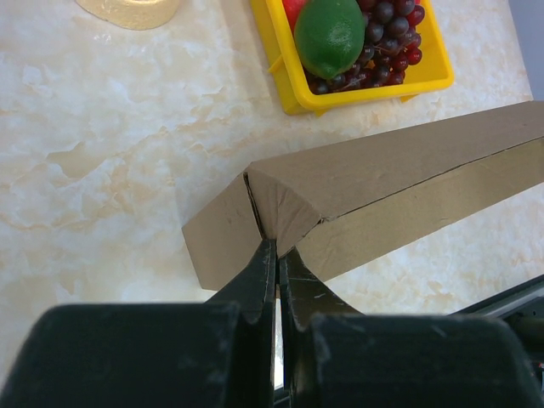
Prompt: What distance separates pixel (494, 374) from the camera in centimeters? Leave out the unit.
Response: 3.0

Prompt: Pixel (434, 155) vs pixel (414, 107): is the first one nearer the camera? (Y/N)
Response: Y

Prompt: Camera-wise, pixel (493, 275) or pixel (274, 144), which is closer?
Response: pixel (274, 144)

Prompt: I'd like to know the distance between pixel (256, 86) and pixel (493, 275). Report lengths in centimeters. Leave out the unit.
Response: 45.0

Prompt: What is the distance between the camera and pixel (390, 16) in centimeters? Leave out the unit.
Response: 33.7

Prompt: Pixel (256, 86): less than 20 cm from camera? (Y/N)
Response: N

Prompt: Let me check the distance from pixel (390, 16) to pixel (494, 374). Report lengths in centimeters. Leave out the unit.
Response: 38.3

